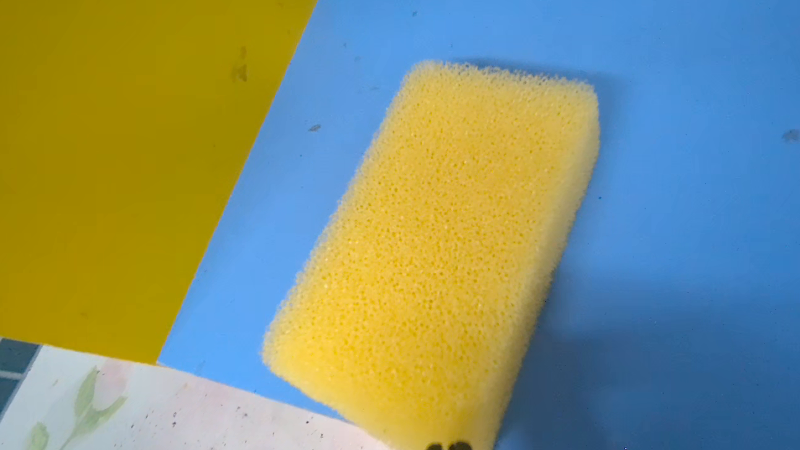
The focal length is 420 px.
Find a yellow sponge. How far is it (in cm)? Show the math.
Position in the image: (437, 249)
Opposite edges: (365, 430), (496, 68)
Span in the image = √((496 - 365)² + (430 - 68)²) = 385 px
Actual span ≈ 11.4 cm
Distance = focal length · actual span / span in the image = 420 · 11.4 / 385 = 12.4 cm
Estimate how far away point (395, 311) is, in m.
0.119
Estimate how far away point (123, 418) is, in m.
0.343
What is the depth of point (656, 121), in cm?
14.7
